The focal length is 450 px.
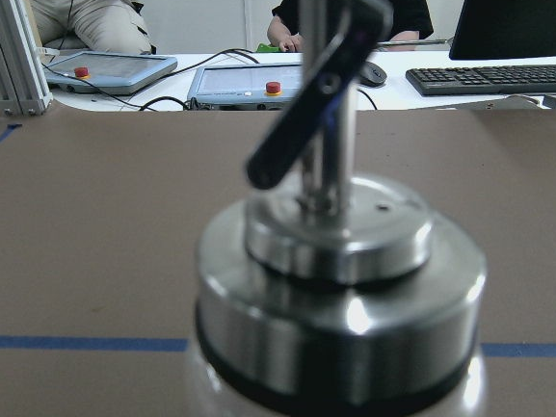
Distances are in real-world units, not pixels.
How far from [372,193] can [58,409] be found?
217 millimetres

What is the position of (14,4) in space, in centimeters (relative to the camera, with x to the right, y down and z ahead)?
(-31.7, -24.6, 52.9)

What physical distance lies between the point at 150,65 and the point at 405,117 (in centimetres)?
69.8

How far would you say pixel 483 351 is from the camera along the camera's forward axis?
0.282 meters

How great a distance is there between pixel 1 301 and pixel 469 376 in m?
0.318

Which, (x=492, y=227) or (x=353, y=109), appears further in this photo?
(x=492, y=227)

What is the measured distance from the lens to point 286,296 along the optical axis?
13.7cm

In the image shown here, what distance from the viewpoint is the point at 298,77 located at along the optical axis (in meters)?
0.964

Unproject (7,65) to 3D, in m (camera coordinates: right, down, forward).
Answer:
(-0.346, -0.183, 0.564)

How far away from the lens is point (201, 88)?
0.918 m

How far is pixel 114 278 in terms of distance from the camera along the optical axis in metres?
0.341

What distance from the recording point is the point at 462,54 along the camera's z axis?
678 millimetres

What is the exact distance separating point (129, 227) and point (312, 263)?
0.968ft

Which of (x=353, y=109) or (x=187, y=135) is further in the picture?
(x=187, y=135)

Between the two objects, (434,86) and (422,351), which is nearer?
(422,351)

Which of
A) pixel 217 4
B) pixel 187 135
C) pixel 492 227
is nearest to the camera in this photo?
pixel 492 227

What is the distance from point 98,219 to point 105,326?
135 mm

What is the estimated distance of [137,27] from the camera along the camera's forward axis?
139.0 cm

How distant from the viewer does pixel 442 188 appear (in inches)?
17.47

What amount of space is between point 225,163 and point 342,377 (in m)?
0.384

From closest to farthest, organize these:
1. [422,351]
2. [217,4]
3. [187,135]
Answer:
1. [422,351]
2. [187,135]
3. [217,4]

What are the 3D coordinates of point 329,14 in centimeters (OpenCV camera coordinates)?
(1.5, -5.6, 12.7)

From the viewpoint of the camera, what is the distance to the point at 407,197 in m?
0.164
